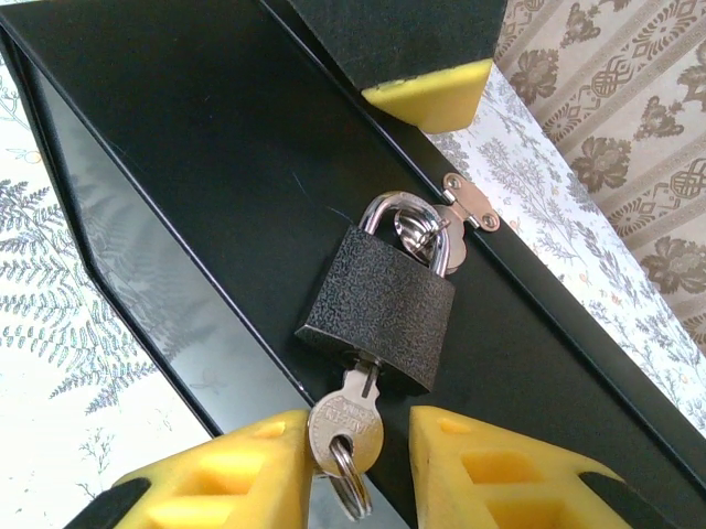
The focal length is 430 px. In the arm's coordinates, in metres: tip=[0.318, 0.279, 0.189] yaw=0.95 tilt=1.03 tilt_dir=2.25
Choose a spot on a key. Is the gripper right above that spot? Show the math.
Key: at (345, 430)
Spot straight below the gripper: (361, 428)
Error right in the picture: about -0.007 m
Error up in the picture: about -0.002 m
Picture right, in the arm's axes = (cos(yaw), sin(yaw)) = (cos(0.95), sin(0.95)) = (0.582, 0.813)
Picture up, in the arm's axes = (-sin(yaw), cos(yaw)) = (-0.813, 0.582)
Move = error right * picture right + error up * picture up = -0.007 * (0.582, 0.813) + (-0.002) * (-0.813, 0.582) = (-0.002, -0.007) m
Goal = tip + move = (0.318, 0.279) + (-0.002, -0.007) = (0.316, 0.272) m
Distance to move = sqrt((-0.002)^2 + (-0.007)^2) = 0.007 m
Lined up (within 0.02 m)? 0.007 < 0.02, so yes
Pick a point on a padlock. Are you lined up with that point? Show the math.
Padlock: at (381, 308)
Spot straight below the gripper: (361, 428)
Error right in the picture: about 0.000 m
Error up in the picture: about 0.023 m
Picture right, in the arm's axes = (cos(yaw), sin(yaw)) = (cos(0.95), sin(0.95)) = (0.582, 0.813)
Picture up, in the arm's axes = (-sin(yaw), cos(yaw)) = (-0.813, 0.582)
Move = error right * picture right + error up * picture up = 0.000 * (0.582, 0.813) + 0.023 * (-0.813, 0.582) = (-0.019, 0.013) m
Goal = tip + move = (0.318, 0.279) + (-0.019, 0.013) = (0.299, 0.292) m
Distance to move = sqrt((-0.019)^2 + 0.013^2) = 0.023 m
Lined up (within 0.02 m)? 0.023 >= 0.02, so no
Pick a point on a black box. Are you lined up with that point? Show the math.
Black box: at (199, 143)
Spot straight below the gripper: (361, 428)
Error right in the picture: about -0.045 m
Error up in the picture: about 0.063 m
Picture right, in the arm's axes = (cos(yaw), sin(yaw)) = (cos(0.95), sin(0.95)) = (0.582, 0.813)
Picture up, in the arm's axes = (-sin(yaw), cos(yaw)) = (-0.813, 0.582)
Move = error right * picture right + error up * picture up = -0.045 * (0.582, 0.813) + 0.063 * (-0.813, 0.582) = (-0.077, 0.000) m
Goal = tip + move = (0.318, 0.279) + (-0.077, 0.000) = (0.241, 0.279) m
Distance to move = sqrt((-0.077)^2 + 0.000^2) = 0.077 m
Lined up (within 0.02 m)? 0.077 >= 0.02, so no
